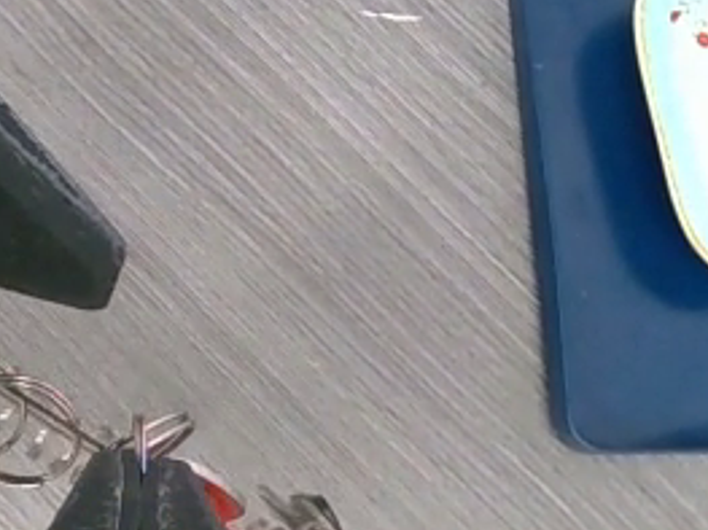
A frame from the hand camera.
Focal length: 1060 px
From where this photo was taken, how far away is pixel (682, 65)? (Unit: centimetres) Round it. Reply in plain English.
The distance from the camera to pixel (682, 65) comes out to 45 cm.
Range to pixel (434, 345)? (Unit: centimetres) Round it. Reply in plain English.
The estimated depth of pixel (434, 345) from the camera is 42 cm.
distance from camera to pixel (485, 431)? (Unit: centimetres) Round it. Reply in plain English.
The depth at pixel (485, 431) is 42 cm.
